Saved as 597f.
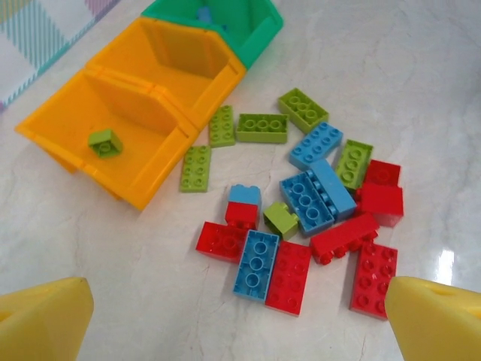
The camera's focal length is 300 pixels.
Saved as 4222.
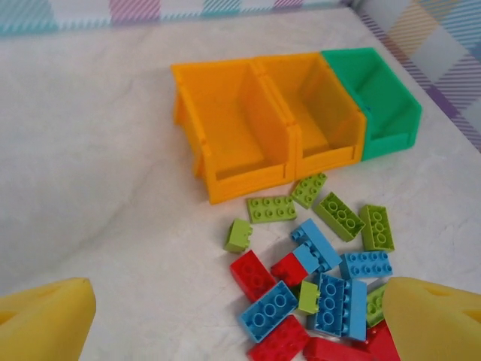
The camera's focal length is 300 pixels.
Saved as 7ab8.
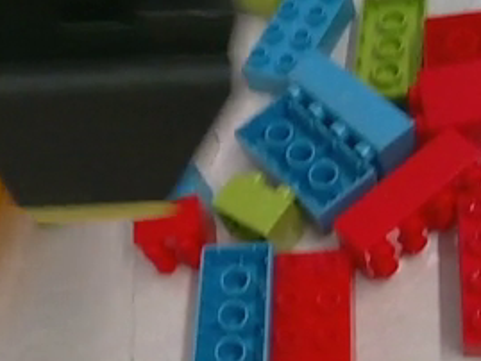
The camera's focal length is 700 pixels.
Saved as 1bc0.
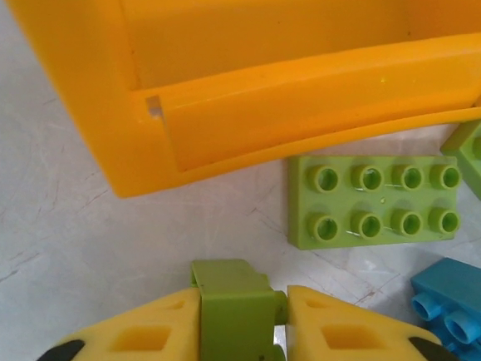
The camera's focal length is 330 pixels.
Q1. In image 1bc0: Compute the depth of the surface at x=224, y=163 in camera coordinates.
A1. 7.8 centimeters

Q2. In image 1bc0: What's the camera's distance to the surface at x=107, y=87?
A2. 5.4 centimeters

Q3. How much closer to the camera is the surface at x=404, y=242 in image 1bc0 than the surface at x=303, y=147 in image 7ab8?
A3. 20.3 centimeters

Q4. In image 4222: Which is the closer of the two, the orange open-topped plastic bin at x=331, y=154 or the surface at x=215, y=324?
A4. the surface at x=215, y=324

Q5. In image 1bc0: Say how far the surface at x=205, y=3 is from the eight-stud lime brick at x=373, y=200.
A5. 8.7 centimeters

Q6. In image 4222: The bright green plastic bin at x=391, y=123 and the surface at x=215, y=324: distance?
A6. 42.7 centimeters

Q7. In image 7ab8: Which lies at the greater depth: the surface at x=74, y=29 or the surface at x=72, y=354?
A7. the surface at x=72, y=354

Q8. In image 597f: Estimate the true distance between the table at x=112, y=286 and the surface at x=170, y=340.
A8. 8.7 centimeters

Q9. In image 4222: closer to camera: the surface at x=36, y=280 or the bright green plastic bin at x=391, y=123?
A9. the surface at x=36, y=280

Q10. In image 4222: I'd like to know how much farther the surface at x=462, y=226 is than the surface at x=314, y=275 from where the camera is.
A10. 10.6 centimeters

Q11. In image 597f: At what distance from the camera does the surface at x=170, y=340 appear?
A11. 28.0 centimeters

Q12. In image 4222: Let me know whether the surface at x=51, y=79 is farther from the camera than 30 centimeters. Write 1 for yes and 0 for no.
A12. 1

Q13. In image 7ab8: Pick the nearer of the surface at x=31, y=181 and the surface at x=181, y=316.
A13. the surface at x=31, y=181

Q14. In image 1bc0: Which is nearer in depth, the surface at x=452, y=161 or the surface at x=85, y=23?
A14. the surface at x=85, y=23

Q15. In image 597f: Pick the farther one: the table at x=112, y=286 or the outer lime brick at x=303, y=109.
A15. the outer lime brick

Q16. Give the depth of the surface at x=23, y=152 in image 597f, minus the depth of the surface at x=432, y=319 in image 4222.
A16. 36.6 centimeters

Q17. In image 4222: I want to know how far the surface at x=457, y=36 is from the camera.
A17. 61.0 centimeters

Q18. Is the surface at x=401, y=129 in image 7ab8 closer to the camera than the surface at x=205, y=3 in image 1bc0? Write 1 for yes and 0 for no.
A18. 0

